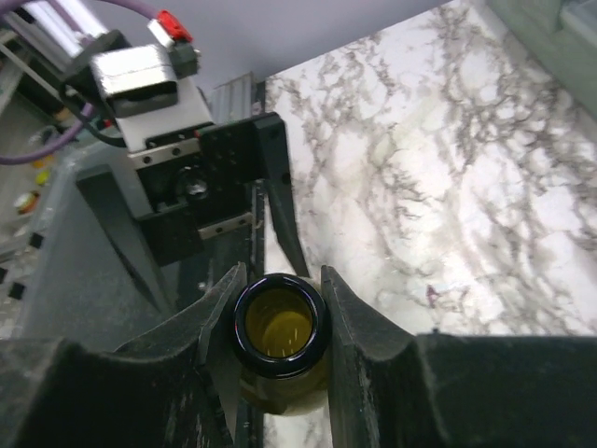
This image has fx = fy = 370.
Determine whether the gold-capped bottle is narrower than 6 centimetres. Yes.
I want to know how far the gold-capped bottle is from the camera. 12.4 centimetres.
